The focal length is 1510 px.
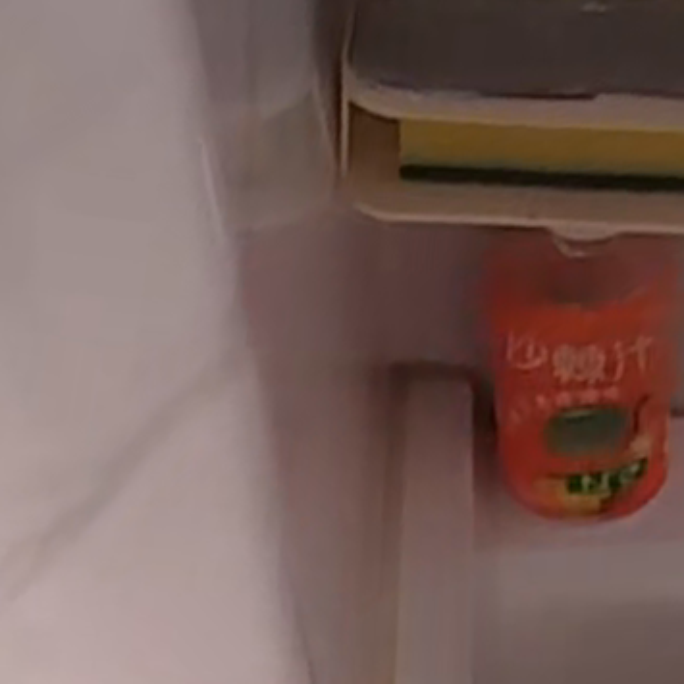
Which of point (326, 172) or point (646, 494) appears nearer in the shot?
point (326, 172)

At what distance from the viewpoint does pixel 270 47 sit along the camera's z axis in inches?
15.56

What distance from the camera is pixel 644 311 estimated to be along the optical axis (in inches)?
19.28

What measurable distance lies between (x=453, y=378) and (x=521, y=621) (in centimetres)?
9.5

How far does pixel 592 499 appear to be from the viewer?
533 mm

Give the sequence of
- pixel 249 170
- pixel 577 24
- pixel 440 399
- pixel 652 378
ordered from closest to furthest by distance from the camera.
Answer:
pixel 577 24, pixel 249 170, pixel 652 378, pixel 440 399

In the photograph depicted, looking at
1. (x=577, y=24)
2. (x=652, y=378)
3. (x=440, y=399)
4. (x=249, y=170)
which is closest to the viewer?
(x=577, y=24)

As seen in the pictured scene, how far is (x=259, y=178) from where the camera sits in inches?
16.50

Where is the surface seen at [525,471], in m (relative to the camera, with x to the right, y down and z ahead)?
(0.065, 0.046, 0.539)

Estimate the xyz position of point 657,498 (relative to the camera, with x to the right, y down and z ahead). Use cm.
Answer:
(11.4, 5.6, 54.8)

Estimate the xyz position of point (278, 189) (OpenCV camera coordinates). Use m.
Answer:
(-0.018, -0.043, 0.423)

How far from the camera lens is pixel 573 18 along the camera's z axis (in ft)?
1.229

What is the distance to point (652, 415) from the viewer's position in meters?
0.521

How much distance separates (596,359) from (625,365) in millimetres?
10

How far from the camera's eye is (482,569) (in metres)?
0.539

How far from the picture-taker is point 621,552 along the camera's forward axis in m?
0.536

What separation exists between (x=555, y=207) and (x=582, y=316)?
0.246ft

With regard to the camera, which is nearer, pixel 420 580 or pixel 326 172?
pixel 326 172

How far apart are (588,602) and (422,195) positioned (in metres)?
0.185

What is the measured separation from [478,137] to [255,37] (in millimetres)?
67

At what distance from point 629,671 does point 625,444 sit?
86 millimetres

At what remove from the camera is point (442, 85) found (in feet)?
1.267

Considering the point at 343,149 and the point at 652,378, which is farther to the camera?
the point at 652,378
